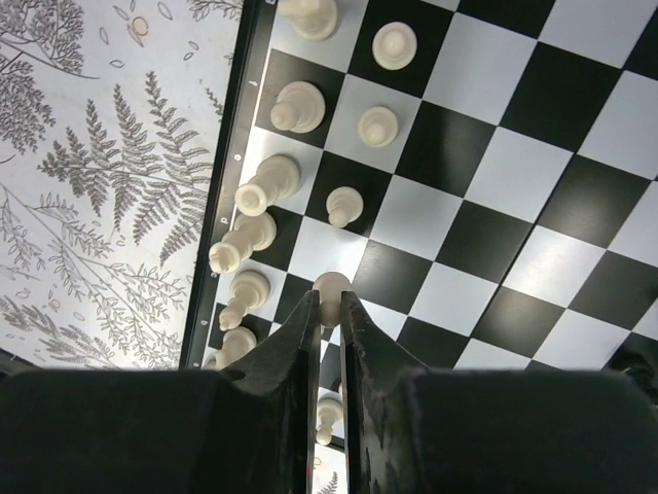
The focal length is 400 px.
Question: How far is the point at (99,48) away from the point at (6,322)? Use cm. Roughly is fine. Number only.
Answer: 20

Question: How far is the point at (167,149) away from the point at (241,190)? Use cm. Roughly is fine. Number only.
Answer: 8

Question: How far is the point at (330,263) away from the point at (594,214)? Use cm. Roughly is fine. Number only.
Answer: 11

Question: Say whether the point at (490,129) sits closer to the lens than the point at (330,263) does. (yes/no)
Answer: yes

Question: If you measured from the camera, how much farther would the point at (6,322) be than the point at (167,149)? Use cm. Roughly is fine. Number only.
Answer: 7

Question: the depth at the point at (241,190)? Use cm. Roughly is fine. Number only.
Answer: 14

Question: For this image, is the point at (99,48) less than 9 cm away from the camera? (yes/no)
Answer: no

